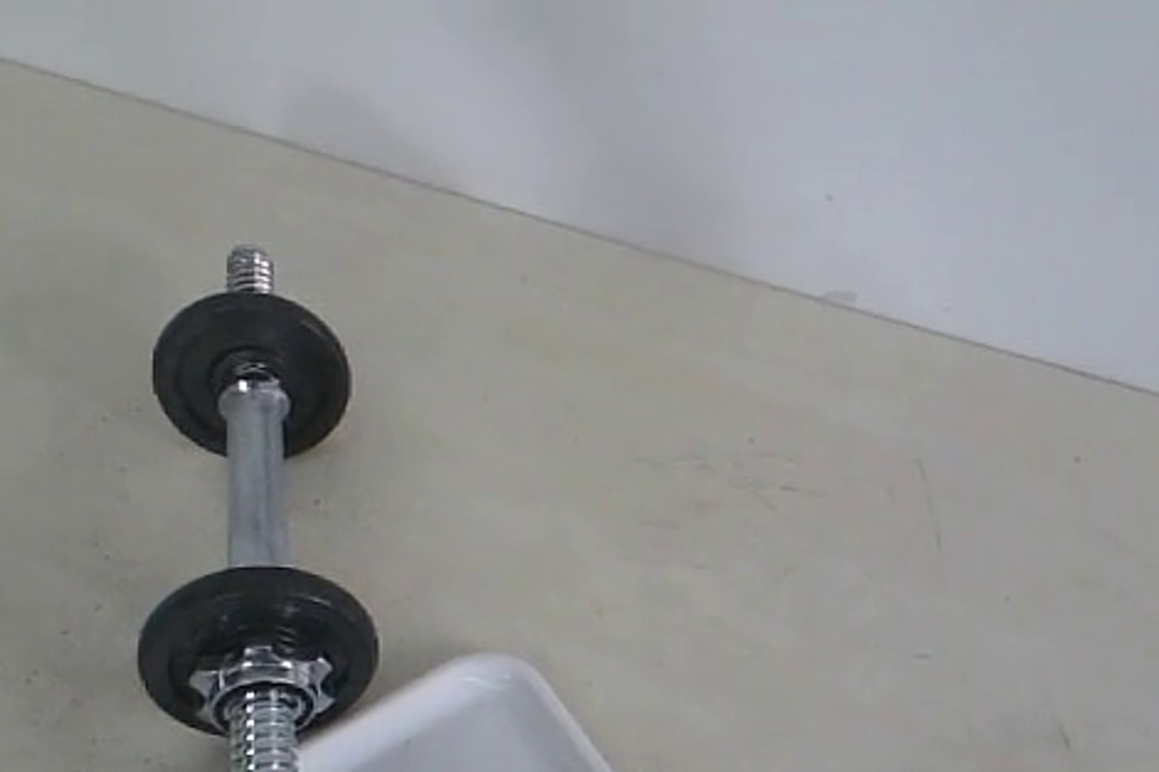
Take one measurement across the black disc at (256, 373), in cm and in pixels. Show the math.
True span ≈ 9.0 cm
Opposite edges: (153, 370), (348, 376)
Span in pixels = √((348 - 153)² + (376 - 370)²) = 195 px
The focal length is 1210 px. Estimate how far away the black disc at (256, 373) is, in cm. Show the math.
Distance from the camera = focal length · true span / span in pixels = 1210 · 9.0 / 195 = 55.8 cm
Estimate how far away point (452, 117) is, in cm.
73.4
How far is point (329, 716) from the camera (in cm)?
51.8
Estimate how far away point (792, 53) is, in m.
0.592
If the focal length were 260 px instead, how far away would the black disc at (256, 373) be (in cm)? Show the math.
Distance from the camera = focal length · true span / span in pixels = 260 · 9.0 / 195 = 12.0 cm
